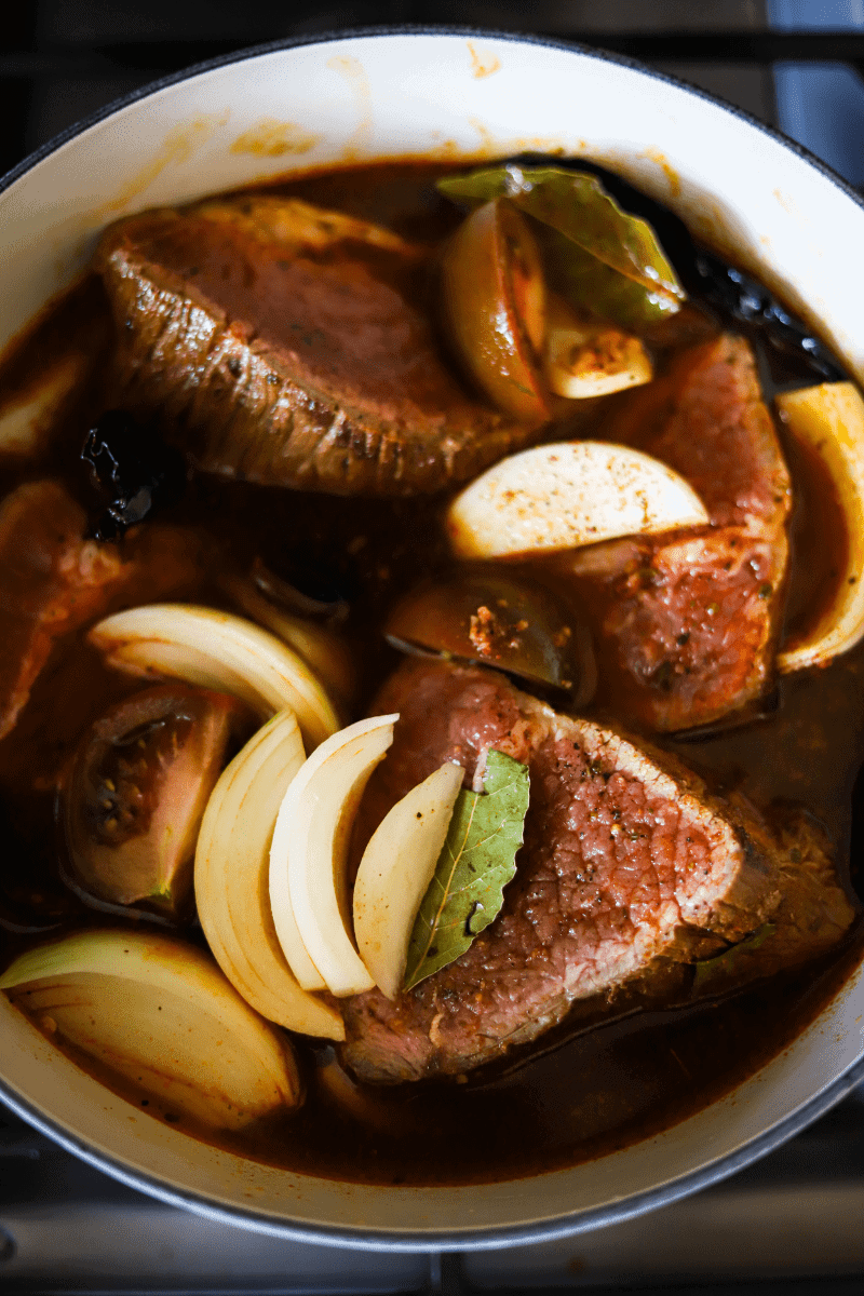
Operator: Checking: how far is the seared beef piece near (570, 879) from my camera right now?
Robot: 0.343 meters.
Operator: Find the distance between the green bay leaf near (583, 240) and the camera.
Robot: 0.368 meters.
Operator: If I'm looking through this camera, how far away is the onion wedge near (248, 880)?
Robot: 0.335 meters.
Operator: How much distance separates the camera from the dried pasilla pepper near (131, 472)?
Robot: 0.347 meters.
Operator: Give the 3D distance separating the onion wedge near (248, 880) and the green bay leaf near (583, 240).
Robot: 0.202 meters.
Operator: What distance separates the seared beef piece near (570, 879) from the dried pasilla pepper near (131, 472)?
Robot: 0.161 meters.
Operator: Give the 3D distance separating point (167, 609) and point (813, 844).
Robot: 0.189 meters.
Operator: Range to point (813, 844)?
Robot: 0.354 meters.
